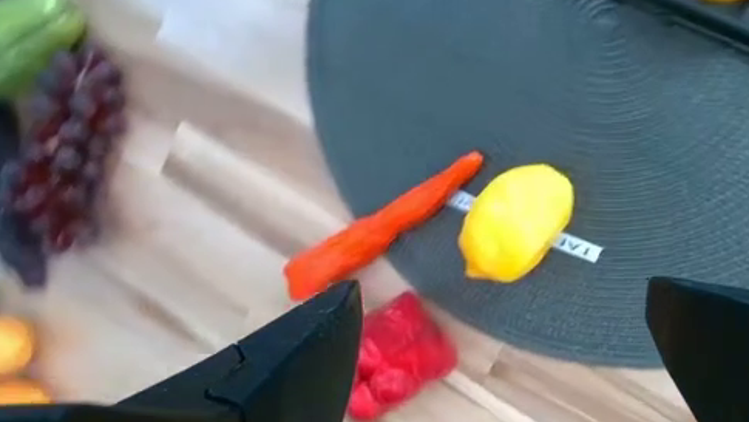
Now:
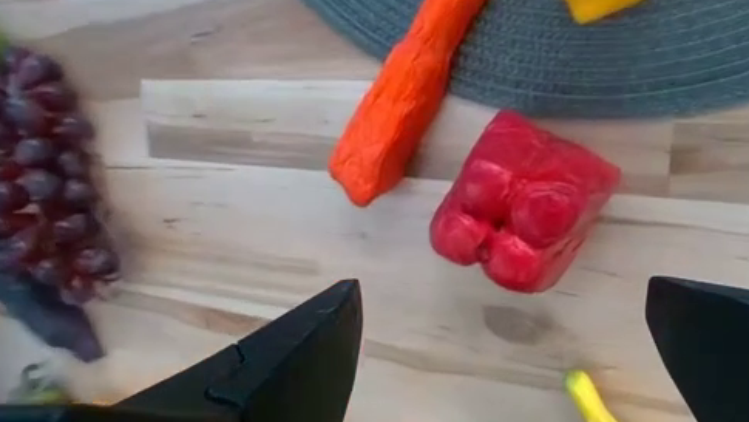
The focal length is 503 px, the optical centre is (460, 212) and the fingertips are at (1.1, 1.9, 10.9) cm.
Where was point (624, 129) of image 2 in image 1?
[475, 334]
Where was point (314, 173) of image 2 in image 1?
[273, 254]
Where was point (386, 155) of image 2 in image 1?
[324, 280]
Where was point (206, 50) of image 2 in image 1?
[238, 132]
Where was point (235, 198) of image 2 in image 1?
[207, 237]
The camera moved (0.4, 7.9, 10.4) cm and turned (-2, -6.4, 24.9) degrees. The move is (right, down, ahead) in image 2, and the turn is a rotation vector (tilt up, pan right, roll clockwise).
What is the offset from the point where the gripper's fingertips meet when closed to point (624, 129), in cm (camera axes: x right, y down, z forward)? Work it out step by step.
In image 1: (475, 334)
Lens distortion: small
With the camera's turn undone = (475, 334) rotated by (2, 6.4, -24.9) degrees = (576, 288)
Parallax in y = 288 − 129 = 159 px
Pixels from centre = 288 − 212 = 76 px
Depth = (focal length × move down − pixels from centre × move ahead) ÷ parallax = (503 × 7.9 − 76 × 10.4) ÷ 159 = (3973.7 − 790.4) ÷ 159 = 3183.3 ÷ 159 = 20.0 cm
Right of the camera = (x − centre x) × depth ÷ focal length = (624 − 460) × 20.0 ÷ 503 = 6.5 cm
Down from the camera = (y − centre y) × depth ÷ focal length = (129 − 212) × 20.0 ÷ 503 = -3.3 cm
From the fingertips = (right, down, depth) − fingertips = (6.5, -3.3, 20.0) − (1.1, 1.9, 10.9) = (5.4, -5.2, 9.1) cm
Would the fingertips close on that exact spot? no
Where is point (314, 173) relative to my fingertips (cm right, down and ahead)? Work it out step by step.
In image 1: (273, 254)
Lens distortion: small
With the camera's turn undone = (273, 254) rotated by (2, 6.4, -24.9) degrees = (363, 296)
Parallax in y = 296 − 173 = 123 px
Pixels from centre = 296 − 212 = 84 px
Depth = (focal length × move down − pixels from centre × move ahead) ÷ parallax = (503 × 7.9 − 84 × 10.4) ÷ 123 = (3973.7 − 873.6) ÷ 123 = 3100.1 ÷ 123 = 25.2 cm
Right of the camera = (x − centre x) × depth ÷ focal length = (314 − 460) × 25.2 ÷ 503 = -7.3 cm
Down from the camera = (y − centre y) × depth ÷ focal length = (173 − 212) × 25.2 ÷ 503 = -2.0 cm
From the fingertips = (right, down, depth) − fingertips = (-7.3, -2.0, 25.2) − (1.1, 1.9, 10.9) = (-8.4, -3.9, 14.3) cm
Would the fingertips close on that exact spot? no
